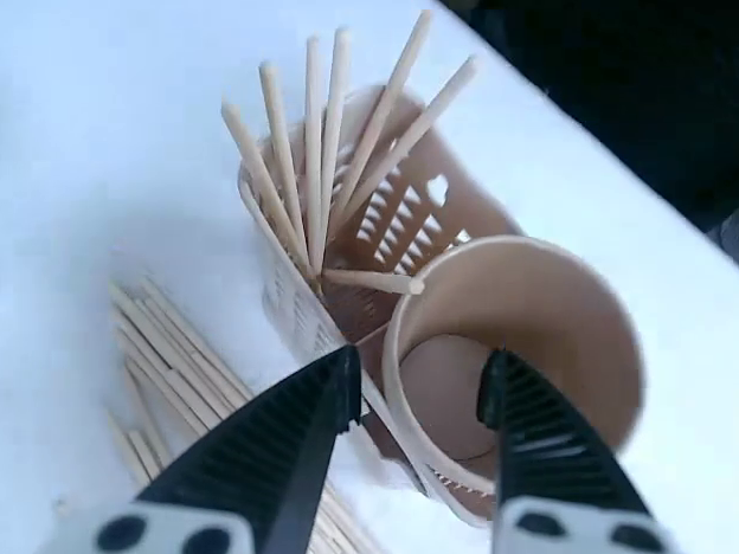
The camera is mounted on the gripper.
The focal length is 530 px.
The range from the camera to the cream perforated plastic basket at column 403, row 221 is 10.5 in.
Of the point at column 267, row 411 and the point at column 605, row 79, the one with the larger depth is the point at column 605, row 79.
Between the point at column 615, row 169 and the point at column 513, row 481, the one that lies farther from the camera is the point at column 615, row 169.
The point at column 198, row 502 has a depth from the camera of 3.3 in.
